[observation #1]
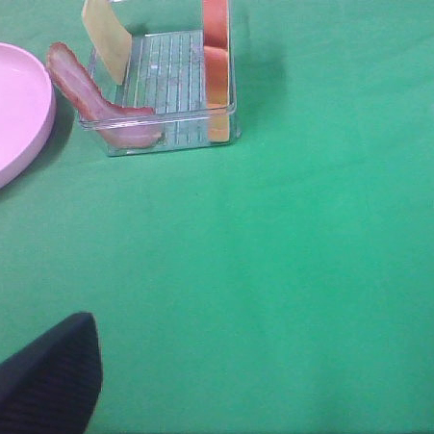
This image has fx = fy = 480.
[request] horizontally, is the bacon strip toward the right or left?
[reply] Left
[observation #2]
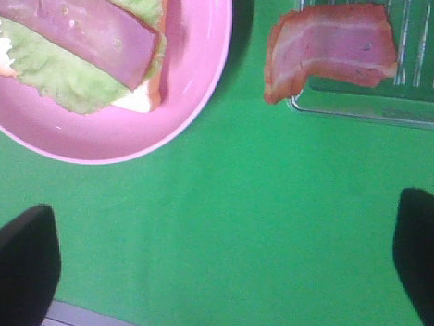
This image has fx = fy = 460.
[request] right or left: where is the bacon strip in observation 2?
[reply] Right
